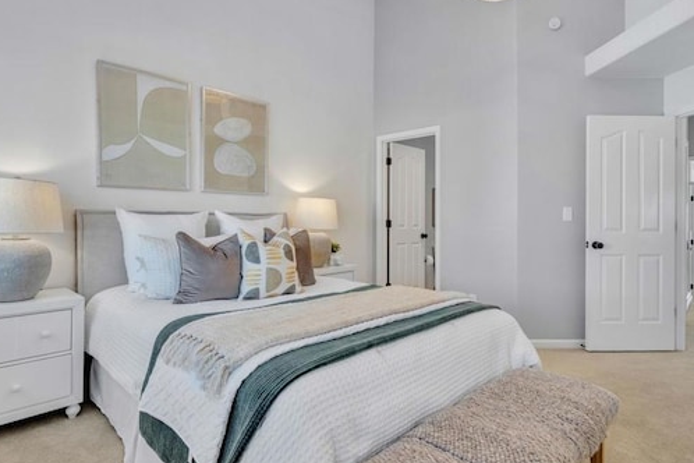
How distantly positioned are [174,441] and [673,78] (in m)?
4.26

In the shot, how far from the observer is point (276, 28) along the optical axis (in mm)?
3502

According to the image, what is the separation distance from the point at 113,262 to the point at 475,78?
3260mm

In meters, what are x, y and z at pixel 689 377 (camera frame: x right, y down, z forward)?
(2.35, 1.00, 2.91)

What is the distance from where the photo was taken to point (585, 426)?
138cm

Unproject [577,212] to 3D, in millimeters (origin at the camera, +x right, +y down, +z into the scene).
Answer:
(1961, -163, 3547)

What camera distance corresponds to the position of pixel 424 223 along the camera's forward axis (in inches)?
200

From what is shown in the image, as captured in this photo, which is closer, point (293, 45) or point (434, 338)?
point (434, 338)

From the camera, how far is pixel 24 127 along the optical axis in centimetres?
228

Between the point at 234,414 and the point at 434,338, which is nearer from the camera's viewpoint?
the point at 234,414

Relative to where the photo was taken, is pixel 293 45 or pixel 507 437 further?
pixel 293 45

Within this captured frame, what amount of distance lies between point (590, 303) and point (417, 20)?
9.92ft

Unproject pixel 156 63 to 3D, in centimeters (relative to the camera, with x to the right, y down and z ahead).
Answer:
(-132, -117, 279)

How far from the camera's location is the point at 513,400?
57.7 inches

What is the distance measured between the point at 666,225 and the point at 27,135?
4608mm

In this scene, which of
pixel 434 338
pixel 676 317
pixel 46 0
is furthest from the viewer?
pixel 676 317

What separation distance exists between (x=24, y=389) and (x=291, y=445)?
1716 millimetres

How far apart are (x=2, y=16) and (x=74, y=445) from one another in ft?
7.55

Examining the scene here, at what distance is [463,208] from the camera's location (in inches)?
149

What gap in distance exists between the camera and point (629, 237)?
345cm

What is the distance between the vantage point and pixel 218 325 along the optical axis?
1.57m

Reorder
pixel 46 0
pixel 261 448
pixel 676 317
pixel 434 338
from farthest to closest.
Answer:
pixel 676 317
pixel 46 0
pixel 434 338
pixel 261 448

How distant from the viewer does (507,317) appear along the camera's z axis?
78.6 inches
